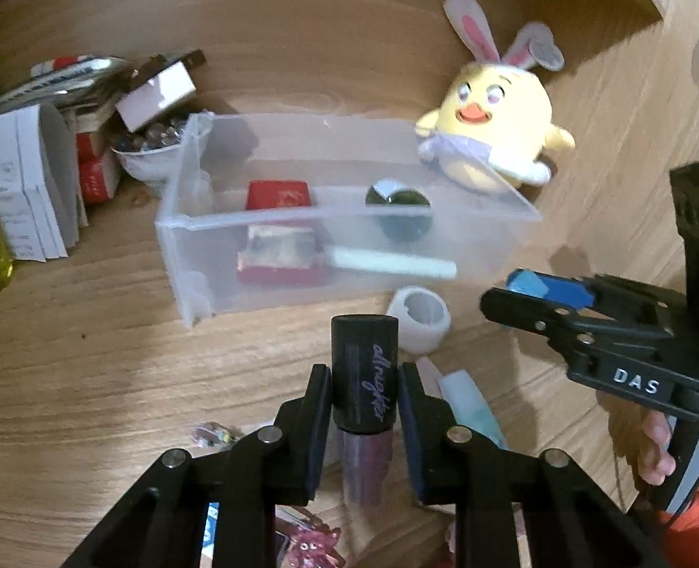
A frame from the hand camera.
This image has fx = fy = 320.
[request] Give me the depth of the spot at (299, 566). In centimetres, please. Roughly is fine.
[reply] 10 centimetres
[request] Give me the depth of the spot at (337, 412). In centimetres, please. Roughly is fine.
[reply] 11 centimetres
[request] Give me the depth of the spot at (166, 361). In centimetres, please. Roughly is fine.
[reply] 16 centimetres
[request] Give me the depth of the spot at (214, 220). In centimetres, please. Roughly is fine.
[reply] 14 centimetres
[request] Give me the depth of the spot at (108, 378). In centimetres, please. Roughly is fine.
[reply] 14 centimetres
